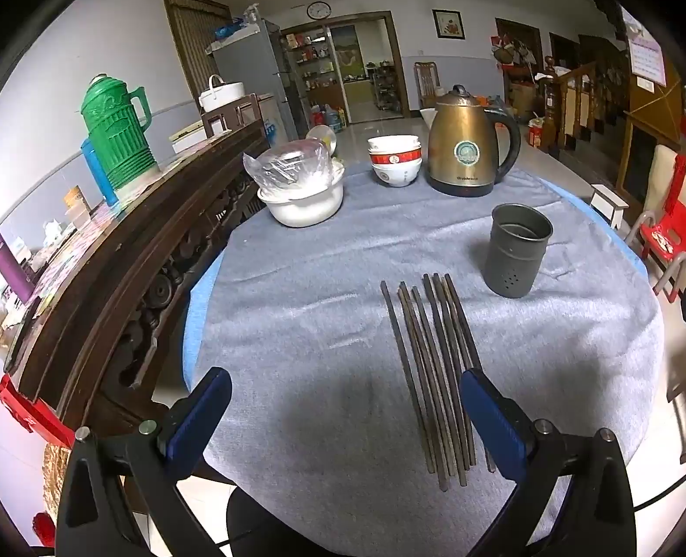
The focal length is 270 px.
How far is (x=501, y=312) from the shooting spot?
29.6cm

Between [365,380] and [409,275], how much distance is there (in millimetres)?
172

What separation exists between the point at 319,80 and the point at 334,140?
229.4 cm

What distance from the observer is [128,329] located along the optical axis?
1.003ft

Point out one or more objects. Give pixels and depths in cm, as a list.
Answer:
- grey cloth (301, 299): 38.5 cm
- metal holder (517, 251): 26.0 cm

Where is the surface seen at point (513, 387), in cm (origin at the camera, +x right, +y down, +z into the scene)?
(18.2, 11.4, 22.6)

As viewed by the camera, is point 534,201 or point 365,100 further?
point 365,100

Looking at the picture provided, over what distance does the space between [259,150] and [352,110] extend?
14.158 feet

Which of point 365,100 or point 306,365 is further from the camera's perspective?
point 365,100

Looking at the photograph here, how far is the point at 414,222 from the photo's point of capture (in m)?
0.472

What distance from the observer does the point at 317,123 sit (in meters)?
3.599

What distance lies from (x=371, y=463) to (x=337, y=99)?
4811 mm

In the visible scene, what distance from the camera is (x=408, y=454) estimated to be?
8.21 inches

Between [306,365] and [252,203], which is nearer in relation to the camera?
[306,365]

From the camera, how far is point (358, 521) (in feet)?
0.549

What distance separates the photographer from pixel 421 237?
0.435m

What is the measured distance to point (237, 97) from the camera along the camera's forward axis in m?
1.418

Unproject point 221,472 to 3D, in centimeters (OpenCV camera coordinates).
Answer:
(-13.6, 21.2, 21.5)
